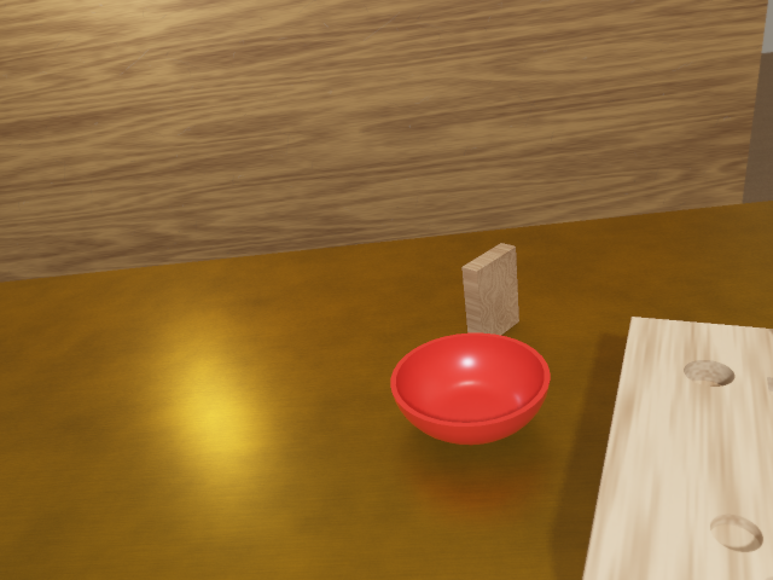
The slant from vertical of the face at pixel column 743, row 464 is 90°.
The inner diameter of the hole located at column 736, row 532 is 15 mm.
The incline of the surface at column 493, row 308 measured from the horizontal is 90°.
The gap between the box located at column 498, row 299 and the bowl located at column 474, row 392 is 27 mm.
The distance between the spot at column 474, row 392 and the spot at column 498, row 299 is 75 mm.
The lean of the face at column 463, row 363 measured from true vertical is 36°.
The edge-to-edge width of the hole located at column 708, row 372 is 20 mm.
